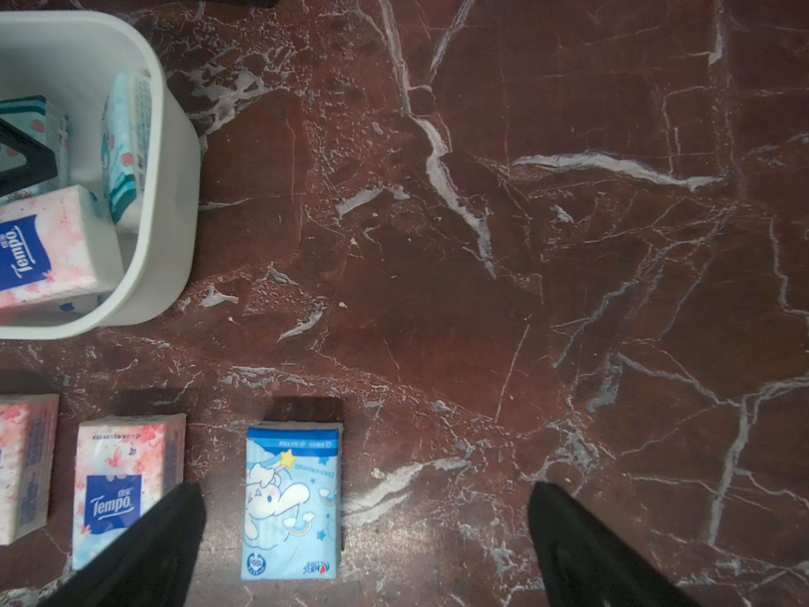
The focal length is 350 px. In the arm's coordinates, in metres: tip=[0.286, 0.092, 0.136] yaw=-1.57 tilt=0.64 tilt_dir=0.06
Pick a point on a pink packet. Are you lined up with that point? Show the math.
Pink packet: at (24, 250)
Spot straight below the gripper: (374, 425)
Gap right in the picture: about -0.182 m
Gap up in the picture: about 0.087 m
Picture right, in the arm's axes = (cos(yaw), sin(yaw)) = (cos(-1.57), sin(-1.57)) = (0.001, -1.000)
Picture up, in the arm's axes = (-sin(yaw), cos(yaw)) = (1.000, 0.001)
Move = gap right * picture right + gap up * picture up = -0.182 * (0.001, -1.000) + 0.087 * (1.000, 0.001) = (0.087, 0.182) m
Target = tip + move = (0.286, 0.092) + (0.087, 0.182) = (0.373, 0.274) m
Distance to move = sqrt(0.087^2 + 0.182^2) = 0.202 m
Lined up (within 0.02 m)? 0.202 >= 0.02, so no
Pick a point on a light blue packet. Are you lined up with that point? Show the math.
Light blue packet: at (292, 501)
Spot straight below the gripper: (374, 425)
Gap right in the picture: about -0.044 m
Gap up in the picture: about -0.034 m
Picture right, in the arm's axes = (cos(yaw), sin(yaw)) = (cos(-1.57), sin(-1.57)) = (0.001, -1.000)
Picture up, in the arm's axes = (-sin(yaw), cos(yaw)) = (1.000, 0.001)
Move = gap right * picture right + gap up * picture up = -0.044 * (0.001, -1.000) + (-0.034) * (1.000, 0.001) = (-0.034, 0.044) m
Target = tip + move = (0.286, 0.092) + (-0.034, 0.044) = (0.252, 0.136) m
Distance to move = sqrt((-0.034)^2 + 0.044^2) = 0.056 m
Lined up (within 0.02 m)? 0.056 >= 0.02, so no
